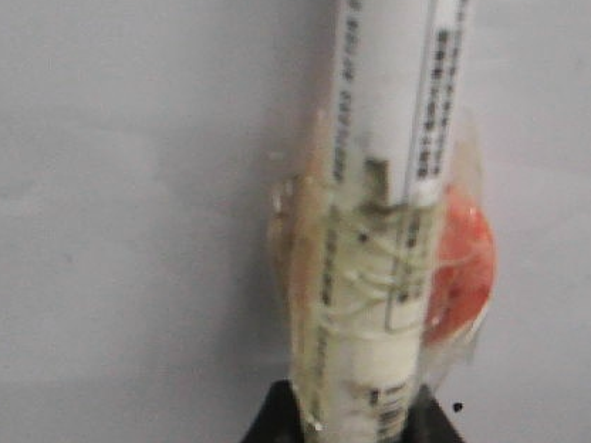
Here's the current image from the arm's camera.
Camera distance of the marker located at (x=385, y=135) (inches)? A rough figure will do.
Roughly 3 inches from the viewpoint.

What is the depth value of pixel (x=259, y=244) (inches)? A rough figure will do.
I'd estimate 4 inches.

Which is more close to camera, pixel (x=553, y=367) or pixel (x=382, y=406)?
Pixel (x=382, y=406), by the look of it.

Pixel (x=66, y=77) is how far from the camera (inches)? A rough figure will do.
The camera is 4 inches from pixel (x=66, y=77).

